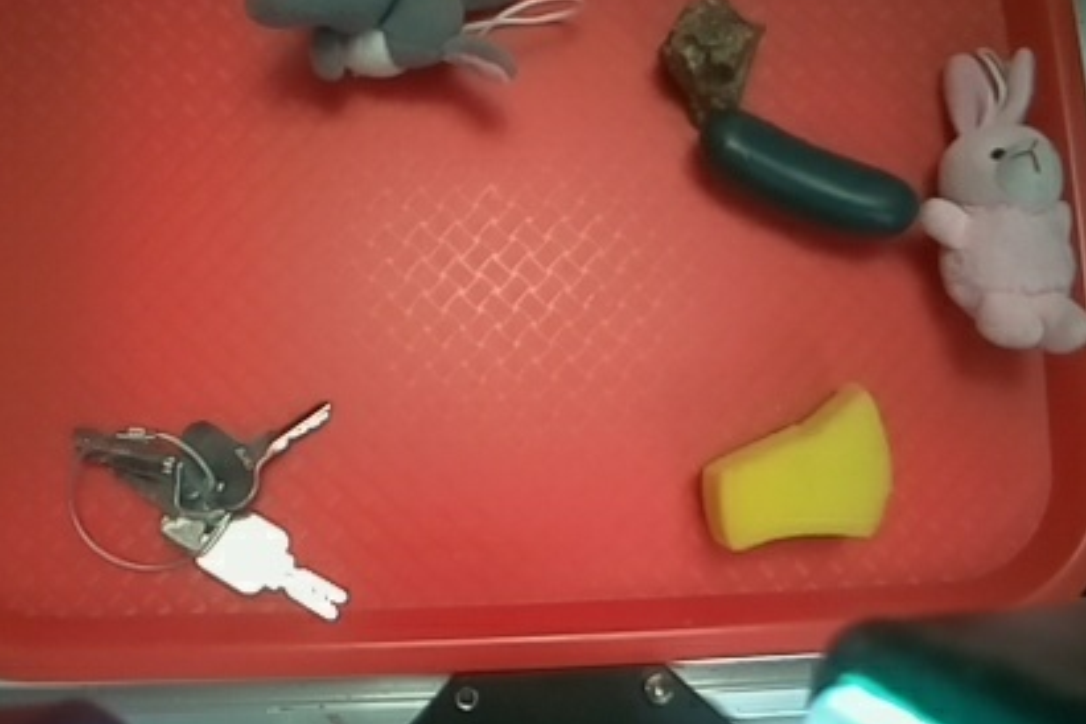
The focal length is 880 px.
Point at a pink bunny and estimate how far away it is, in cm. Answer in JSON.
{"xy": [1005, 212], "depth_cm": 26.9}
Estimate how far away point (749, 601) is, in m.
0.283
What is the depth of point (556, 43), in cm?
29.6
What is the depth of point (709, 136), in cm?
28.2
